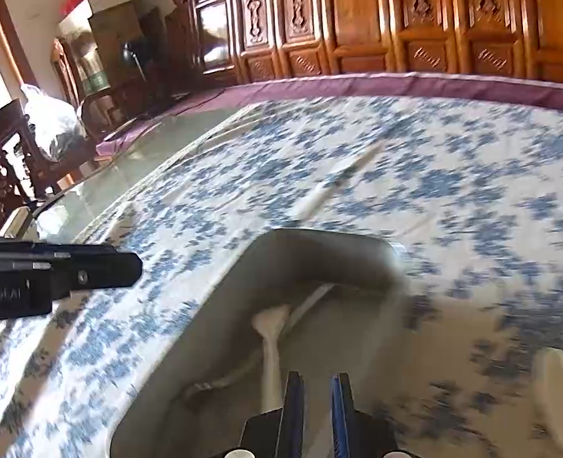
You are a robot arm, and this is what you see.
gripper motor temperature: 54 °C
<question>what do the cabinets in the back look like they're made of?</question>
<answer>Wood</answer>
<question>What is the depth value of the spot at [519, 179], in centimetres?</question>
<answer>35.3 cm</answer>
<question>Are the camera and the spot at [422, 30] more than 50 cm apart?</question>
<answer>yes</answer>
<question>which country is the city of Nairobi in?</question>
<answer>Kenya</answer>
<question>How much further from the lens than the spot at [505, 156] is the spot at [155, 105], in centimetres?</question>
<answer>133.0 cm</answer>
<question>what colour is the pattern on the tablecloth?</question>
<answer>Blue</answer>
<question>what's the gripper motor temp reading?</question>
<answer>54 °C</answer>
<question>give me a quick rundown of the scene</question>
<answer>A grey open container holding pale utensils sits on a table with a floral cloth, with dark gripper fingers at the bottom edge. Another black device pokes in from the left. Behind the table there are carved brown cabinets, some chairs and a few stored items.</answer>
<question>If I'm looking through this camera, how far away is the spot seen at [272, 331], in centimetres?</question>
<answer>25.6 cm</answer>
